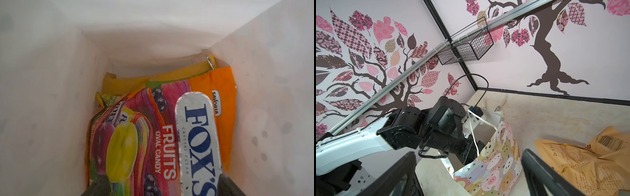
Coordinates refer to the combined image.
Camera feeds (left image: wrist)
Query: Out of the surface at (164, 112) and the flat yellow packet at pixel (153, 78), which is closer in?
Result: the surface at (164, 112)
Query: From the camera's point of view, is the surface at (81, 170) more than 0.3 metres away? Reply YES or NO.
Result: NO
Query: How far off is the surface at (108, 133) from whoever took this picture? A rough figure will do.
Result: 0.15 metres
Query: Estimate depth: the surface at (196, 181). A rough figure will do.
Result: 0.12 metres
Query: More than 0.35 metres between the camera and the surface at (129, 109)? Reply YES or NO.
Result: NO
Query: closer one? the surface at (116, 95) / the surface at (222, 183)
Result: the surface at (222, 183)
